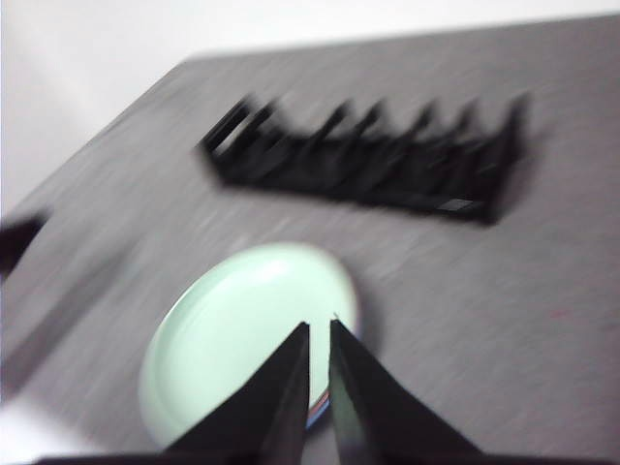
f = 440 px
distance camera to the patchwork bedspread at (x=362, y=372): Can't see any patchwork bedspread
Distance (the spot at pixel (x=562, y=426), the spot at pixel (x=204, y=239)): 44.8 cm
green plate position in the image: (x=243, y=330)
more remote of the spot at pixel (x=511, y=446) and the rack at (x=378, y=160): The rack at (x=378, y=160)
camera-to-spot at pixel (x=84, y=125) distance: 158.1 cm
